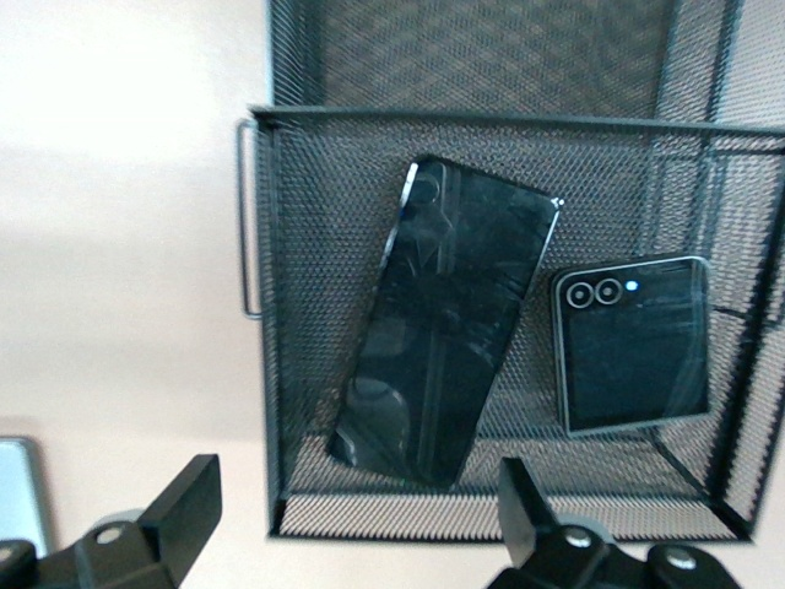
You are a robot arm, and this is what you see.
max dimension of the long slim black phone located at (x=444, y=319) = 15.3 cm
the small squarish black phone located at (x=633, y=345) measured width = 7.2 cm
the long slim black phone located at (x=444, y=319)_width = 6.6 cm
